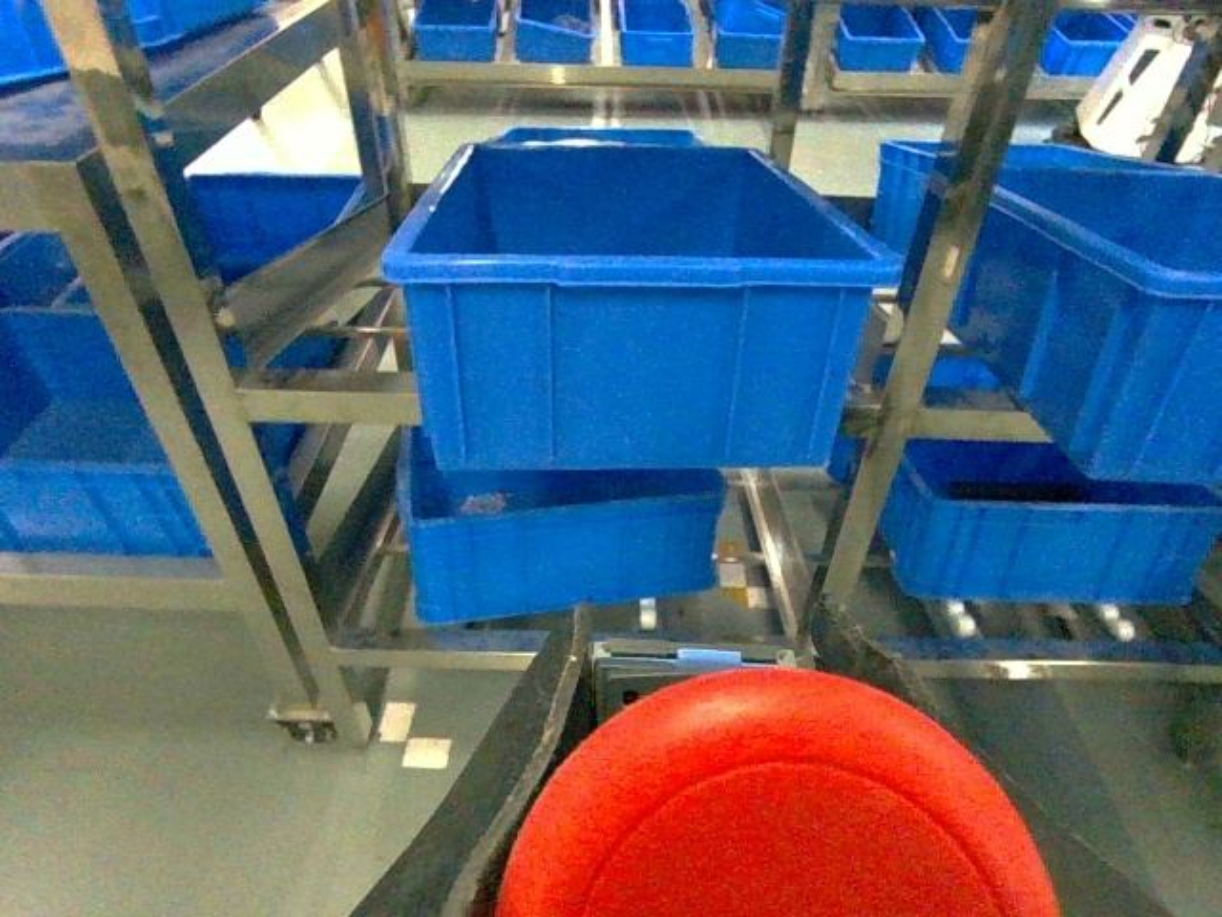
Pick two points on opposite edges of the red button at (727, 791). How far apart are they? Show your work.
Physical size ≈ 3.8 cm
Edges: (541, 791), (1003, 791)
Size in the image = 1003 − 541 = 462 px
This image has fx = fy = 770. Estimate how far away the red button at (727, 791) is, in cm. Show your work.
Depth = focal length × physical size / size in the image = 770 × 3.8 / 462 = 6.3 cm
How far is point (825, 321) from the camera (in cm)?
54.8
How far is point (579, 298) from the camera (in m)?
0.519
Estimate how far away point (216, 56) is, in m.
0.827
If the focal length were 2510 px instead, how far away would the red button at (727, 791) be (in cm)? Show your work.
Depth = focal length × physical size / size in the image = 2510 × 3.8 / 462 = 20.6 cm
